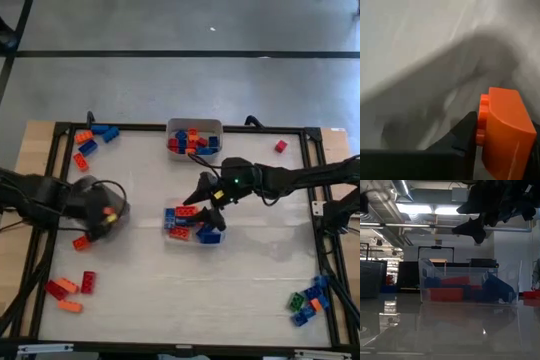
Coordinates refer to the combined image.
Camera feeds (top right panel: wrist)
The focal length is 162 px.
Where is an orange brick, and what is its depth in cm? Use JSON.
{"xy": [507, 131], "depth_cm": 6.7}
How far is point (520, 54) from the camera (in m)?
0.217
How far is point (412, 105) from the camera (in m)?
0.217
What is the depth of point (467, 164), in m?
0.068
